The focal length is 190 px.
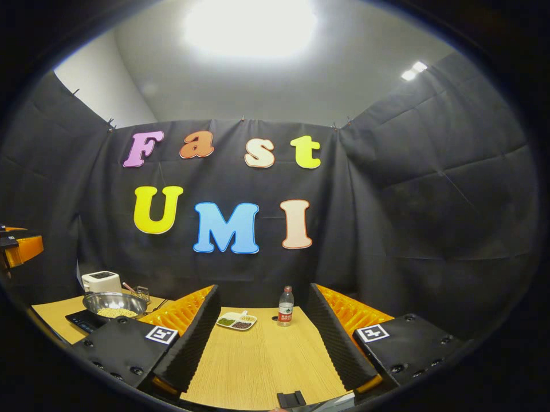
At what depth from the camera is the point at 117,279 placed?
595 mm

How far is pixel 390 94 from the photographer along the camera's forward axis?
0.785m

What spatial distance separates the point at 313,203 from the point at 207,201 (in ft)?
2.050

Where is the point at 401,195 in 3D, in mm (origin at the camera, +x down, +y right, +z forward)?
(-57, 593, 710)

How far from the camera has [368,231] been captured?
861 millimetres

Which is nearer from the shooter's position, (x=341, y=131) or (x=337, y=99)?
(x=341, y=131)

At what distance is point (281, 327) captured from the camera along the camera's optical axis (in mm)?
623

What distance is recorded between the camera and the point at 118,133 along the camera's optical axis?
3.239 ft

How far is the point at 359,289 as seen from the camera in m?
0.780

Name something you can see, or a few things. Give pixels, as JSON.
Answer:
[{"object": "cooktop", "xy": [82, 320]}, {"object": "pot", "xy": [116, 304]}, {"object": "water bottle", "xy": [285, 306]}, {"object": "white toaster", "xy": [101, 281]}, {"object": "wooden table", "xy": [263, 363]}]

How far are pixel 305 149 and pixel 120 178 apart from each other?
131.7 cm

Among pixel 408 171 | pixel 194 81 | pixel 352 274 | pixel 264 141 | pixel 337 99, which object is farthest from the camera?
pixel 337 99

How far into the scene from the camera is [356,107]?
2089 millimetres

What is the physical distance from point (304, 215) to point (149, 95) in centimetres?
268.8

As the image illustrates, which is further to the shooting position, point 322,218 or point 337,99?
point 337,99

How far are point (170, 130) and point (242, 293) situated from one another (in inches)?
53.67

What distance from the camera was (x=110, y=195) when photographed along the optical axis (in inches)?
33.78

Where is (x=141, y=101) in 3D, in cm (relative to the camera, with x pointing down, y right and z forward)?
(-173.1, -186.6, 167.6)
